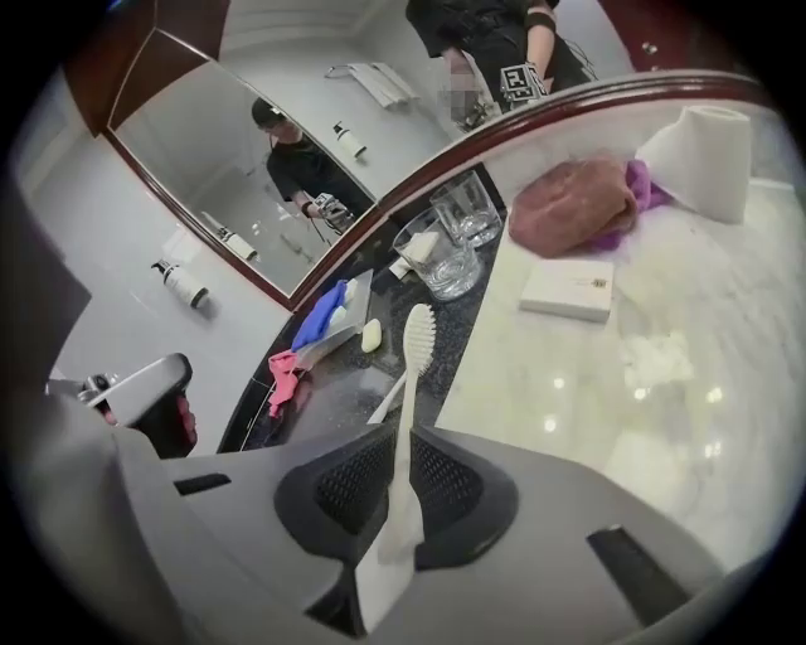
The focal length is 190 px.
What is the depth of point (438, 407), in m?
0.16
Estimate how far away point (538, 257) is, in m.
0.17
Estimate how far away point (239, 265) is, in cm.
41.1
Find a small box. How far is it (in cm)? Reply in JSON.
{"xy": [561, 287], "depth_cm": 12.4}
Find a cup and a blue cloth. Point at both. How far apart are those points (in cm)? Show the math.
Cup: pixel (441, 256), depth ≈ 20.0 cm
Blue cloth: pixel (315, 325), depth ≈ 33.8 cm
Offset across the image ≈ 22.2 cm
Depth offset = 33.8 - 20.0 = 13.8 cm
Straight-line distance = √(offset across the image² + depth offset²) = √(22.2² + 13.8²) = 26.1 cm
